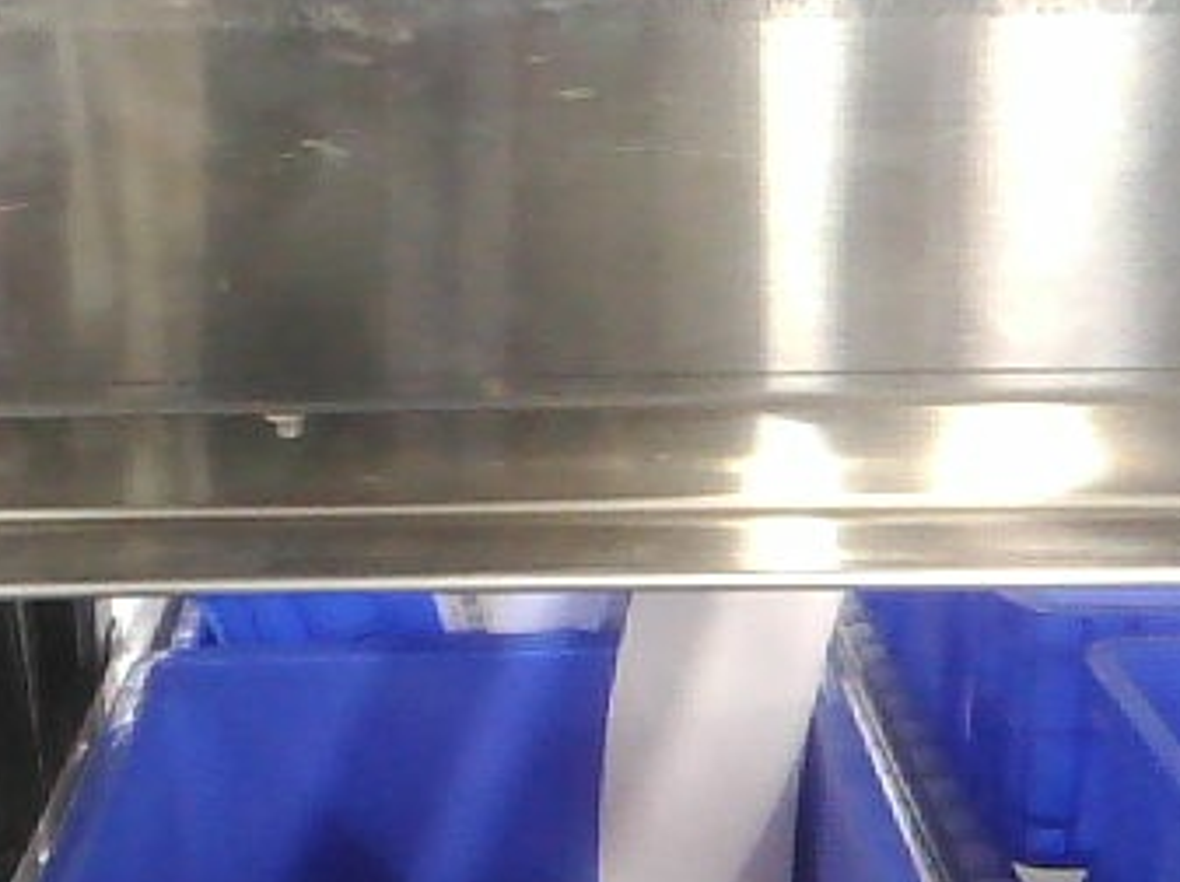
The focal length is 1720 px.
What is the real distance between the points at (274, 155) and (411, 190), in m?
0.02
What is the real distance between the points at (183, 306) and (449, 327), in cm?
4.1
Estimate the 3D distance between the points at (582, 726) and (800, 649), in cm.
12.4
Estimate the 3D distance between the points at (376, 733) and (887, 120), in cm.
68.4
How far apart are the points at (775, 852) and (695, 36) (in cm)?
66.0
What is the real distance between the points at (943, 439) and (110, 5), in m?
0.16
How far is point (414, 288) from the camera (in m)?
0.26
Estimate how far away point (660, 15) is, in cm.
25.1
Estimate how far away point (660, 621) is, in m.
0.86
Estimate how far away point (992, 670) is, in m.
1.01
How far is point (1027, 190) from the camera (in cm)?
25.7
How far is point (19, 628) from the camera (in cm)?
123.3
